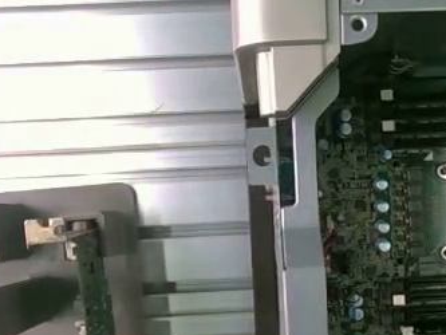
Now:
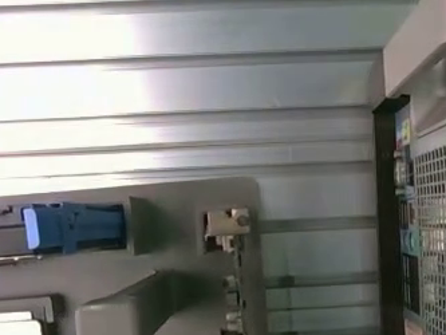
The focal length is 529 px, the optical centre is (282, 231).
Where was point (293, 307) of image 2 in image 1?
[173, 313]
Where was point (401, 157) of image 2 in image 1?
hidden
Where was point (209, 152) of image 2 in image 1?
[87, 158]
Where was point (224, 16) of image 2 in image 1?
[101, 22]
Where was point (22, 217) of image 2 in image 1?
out of view
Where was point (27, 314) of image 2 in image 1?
out of view
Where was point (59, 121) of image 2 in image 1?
out of view
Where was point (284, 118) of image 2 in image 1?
[162, 124]
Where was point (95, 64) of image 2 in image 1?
out of view
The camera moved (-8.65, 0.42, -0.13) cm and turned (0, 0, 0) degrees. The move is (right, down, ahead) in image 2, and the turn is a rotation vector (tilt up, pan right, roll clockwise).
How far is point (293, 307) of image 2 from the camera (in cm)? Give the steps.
Same point in image 1: (173, 313)
Lens distortion: small
Corrected for the turn = (173, 313) rotated by (0, 0, 0) degrees = (173, 313)
Disparity in x = 173 - 293 = -120 px
Pixels from centre = 173 - 282 = -109 px
Depth = (focal length × move right - pixels from centre × move ahead) / disparity = (529 × (-8.65) - (-109) × (-0.13)) / (-120) = (-4575.85 - 14.17) / (-120) = -4590.02 / (-120) = 38.3 cm
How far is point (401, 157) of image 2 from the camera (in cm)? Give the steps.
Same point in image 1: hidden, so can't triangulate
Estimated depth ≈ 34.5 cm
